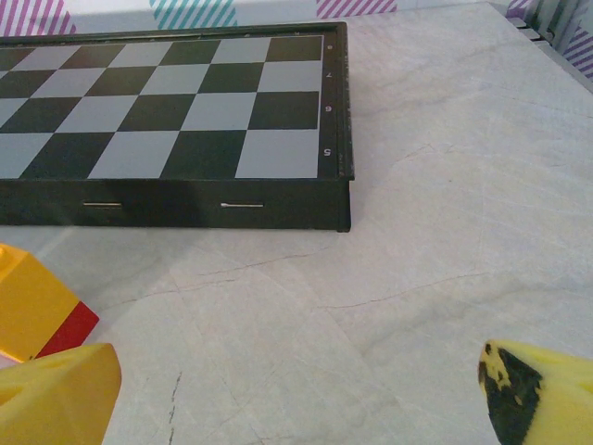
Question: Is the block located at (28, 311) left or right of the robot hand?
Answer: left

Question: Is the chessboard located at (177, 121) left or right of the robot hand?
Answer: left

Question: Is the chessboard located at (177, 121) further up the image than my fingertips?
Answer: yes

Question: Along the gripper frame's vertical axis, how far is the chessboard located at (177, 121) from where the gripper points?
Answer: up: 31 mm

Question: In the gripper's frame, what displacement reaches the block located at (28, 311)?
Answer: left: 107 mm, down: 23 mm, forward: 46 mm

